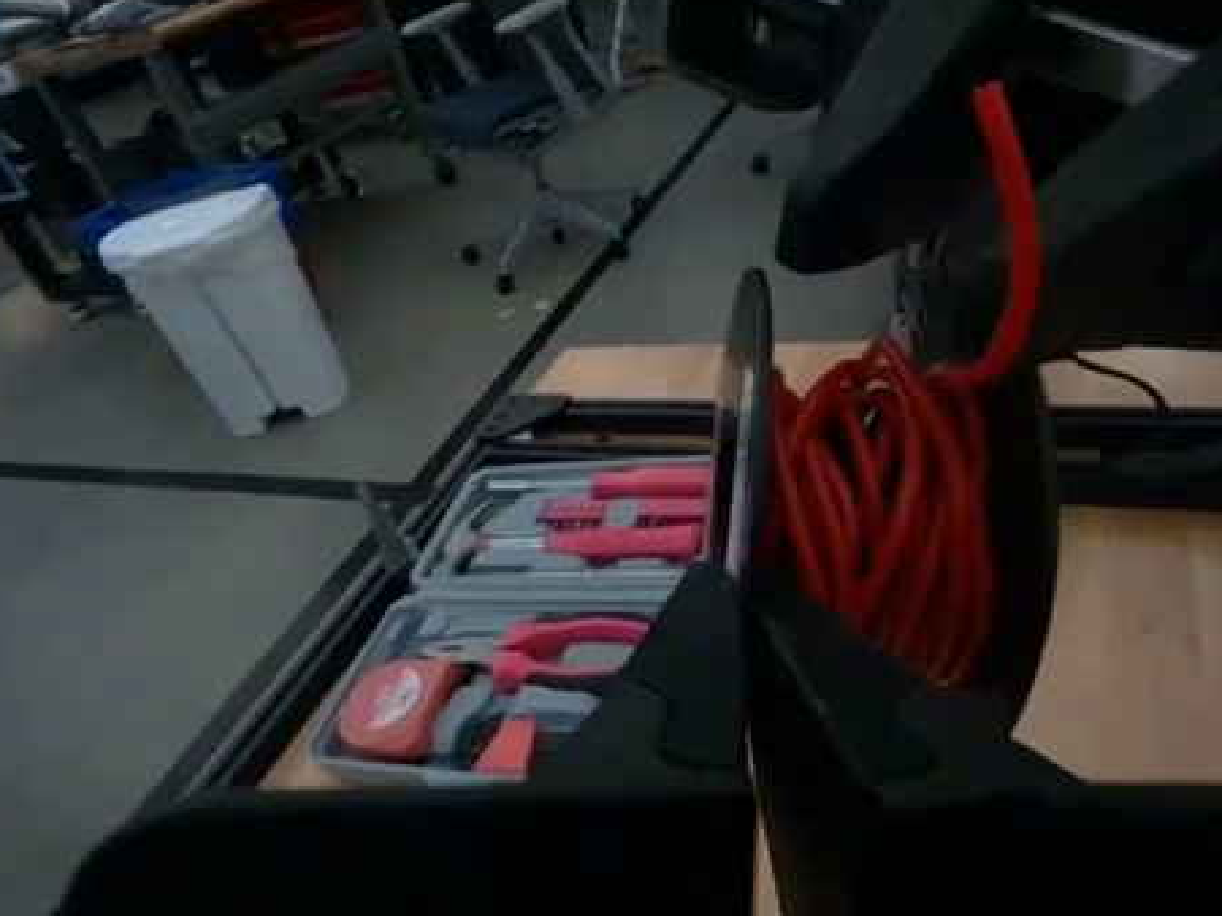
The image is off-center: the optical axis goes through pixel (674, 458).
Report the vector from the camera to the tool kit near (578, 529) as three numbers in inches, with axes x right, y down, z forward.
(-2.4, 1.9, 22.6)
